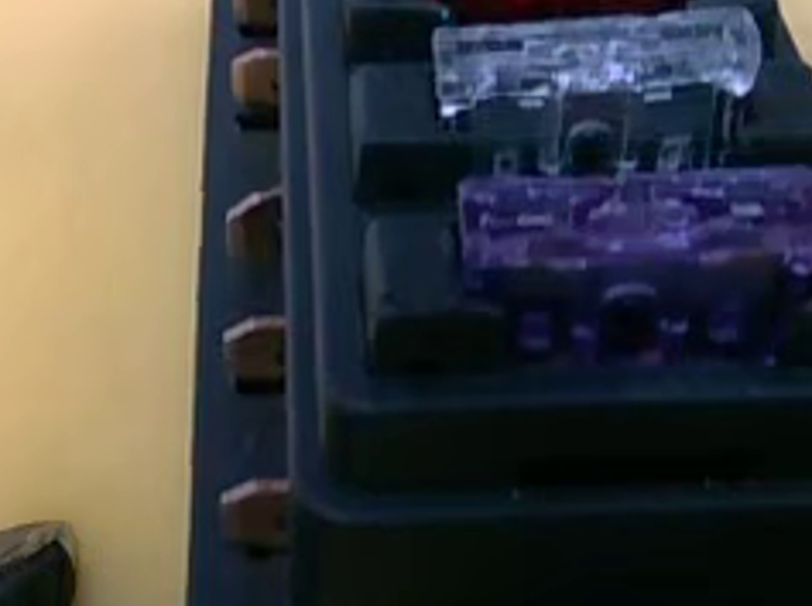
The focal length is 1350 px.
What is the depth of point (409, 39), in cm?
10.4
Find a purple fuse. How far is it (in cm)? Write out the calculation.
Location: (621, 268)
Edge pixels: (645, 171), (651, 359)
Size in pixels = sqrt((651 - 645)^2 + (359 - 171)^2) = 188 px
True size ≈ 1.2 cm
Distance = focal length * true size / size in pixels = 1350 * 1.2 / 188 = 8.6 cm
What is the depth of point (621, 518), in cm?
8.4
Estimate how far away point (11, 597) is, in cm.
8.8
